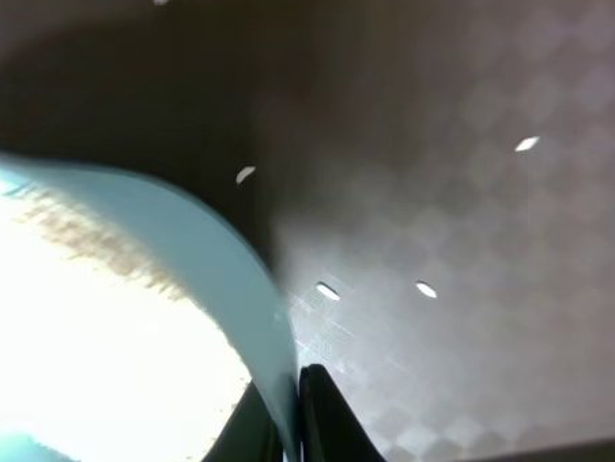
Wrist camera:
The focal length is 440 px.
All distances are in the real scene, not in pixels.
[INFO] range the point at (342, 135) to the point at (8, 79): 94 millimeters.
[INFO] depth reading for the point at (264, 254): 137 millimeters.
[INFO] direct distance the point at (196, 96)–the point at (90, 314): 73 millimeters.
[INFO] depth to the point at (90, 314): 132 millimeters.
[INFO] viewer distance to the point at (196, 96): 123 millimeters.
[INFO] the point at (591, 111) depth: 135 millimeters.
[INFO] depth to the point at (342, 135): 130 millimeters.
[INFO] measured distance the point at (264, 254) to the point at (591, 111): 108 millimeters.
